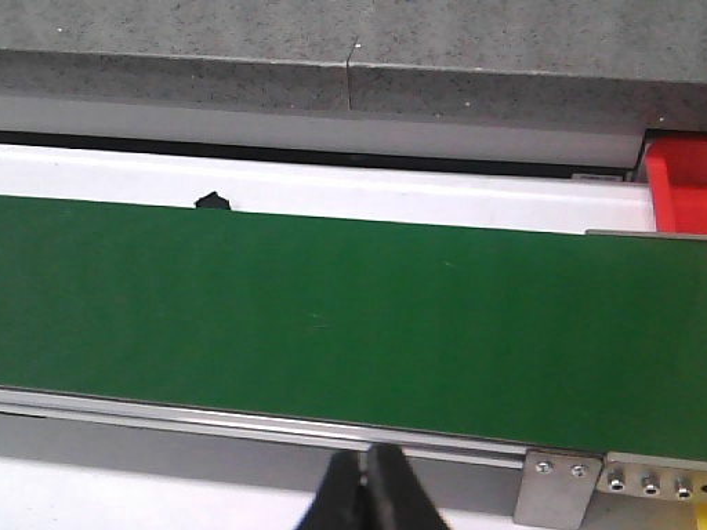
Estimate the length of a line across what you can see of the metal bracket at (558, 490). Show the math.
Actual size ≈ 3.3 cm
Opposite edges: (521, 483), (590, 497)
Size in pixels = √((590 - 521)² + (497 - 483)²) = 70 px
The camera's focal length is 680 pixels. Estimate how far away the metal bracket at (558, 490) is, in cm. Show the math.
Depth = focal length · actual size / size in pixels = 680 · 3.3 / 70 = 32.1 cm
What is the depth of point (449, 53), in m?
0.506
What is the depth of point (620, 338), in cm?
34.8
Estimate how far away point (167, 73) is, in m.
0.534
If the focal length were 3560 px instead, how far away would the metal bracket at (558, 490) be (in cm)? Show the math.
Depth = focal length · actual size / size in pixels = 3560 · 3.3 / 70 = 167.8 cm
